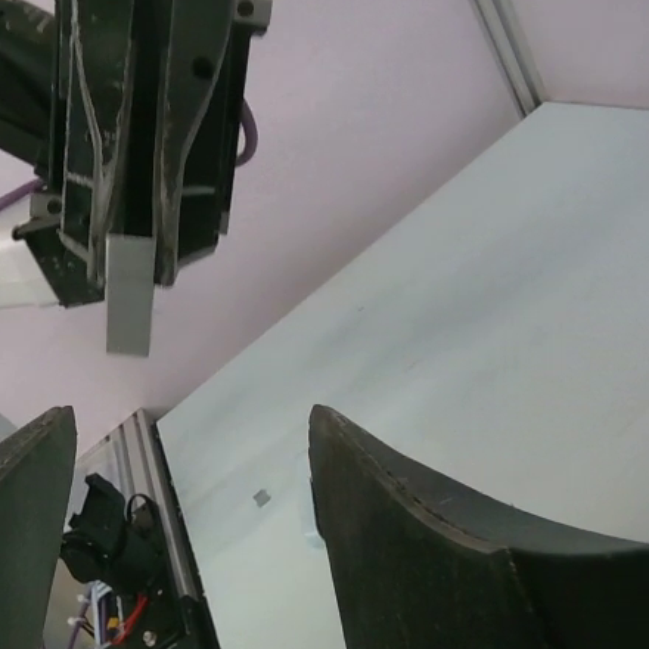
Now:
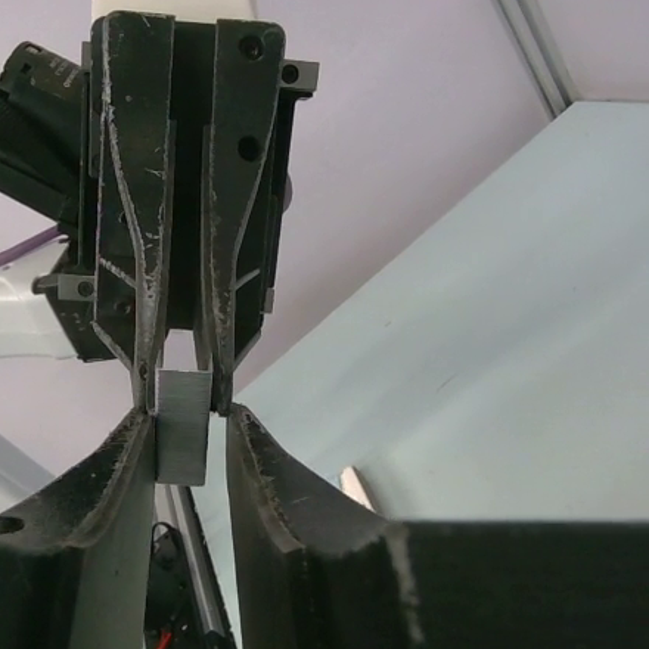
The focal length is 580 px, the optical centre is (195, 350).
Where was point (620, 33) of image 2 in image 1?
[585, 38]
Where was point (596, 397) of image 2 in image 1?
[549, 378]
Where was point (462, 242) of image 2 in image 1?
[433, 232]
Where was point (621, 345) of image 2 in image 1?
[574, 332]
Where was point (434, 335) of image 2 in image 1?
[404, 320]
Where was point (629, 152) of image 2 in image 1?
[590, 152]
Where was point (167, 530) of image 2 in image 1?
[145, 501]
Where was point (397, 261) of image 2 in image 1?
[372, 249]
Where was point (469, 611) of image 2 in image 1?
on the gripper
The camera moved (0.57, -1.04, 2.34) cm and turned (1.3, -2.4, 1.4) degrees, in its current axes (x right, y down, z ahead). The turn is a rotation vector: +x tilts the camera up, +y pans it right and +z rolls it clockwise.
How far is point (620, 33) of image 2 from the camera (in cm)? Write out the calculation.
Match in image 1: (585, 38)
Lens distortion: too large to triangulate
Depth by eye ≈ 61.8 cm
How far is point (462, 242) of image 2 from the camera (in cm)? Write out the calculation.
Match in image 1: (433, 232)
Lens distortion: small
Corrected for the turn = (433, 232) rotated by (-1.3, 2.4, -1.4) degrees = (458, 237)
Shift in y = 237 - 242 = -5 px, too small to triangulate
Depth by eye ≈ 71.1 cm
